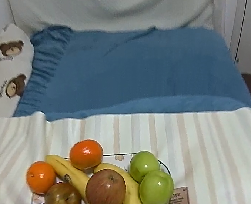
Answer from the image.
- please estimate depth for the spot at (x=7, y=41)
- about 131.2 centimeters
- So how far away from us is the spot at (x=102, y=36) in this picture?
- about 155.6 centimeters
- How far does the spot at (x=7, y=41) sit from the spot at (x=182, y=198)?
- about 140.2 centimeters
- What's the camera's distance to the spot at (x=172, y=106)?
- about 55.3 centimeters
- Give the depth of the spot at (x=207, y=133) relative to the camera.
- about 46.8 centimeters
- Depth reading at the spot at (x=86, y=4)?
- about 152.9 centimeters
- please estimate depth for the spot at (x=109, y=82)
- about 115.6 centimeters
- If I'm looking through this camera, how far away is the spot at (x=182, y=198)?
- about 36.2 centimeters
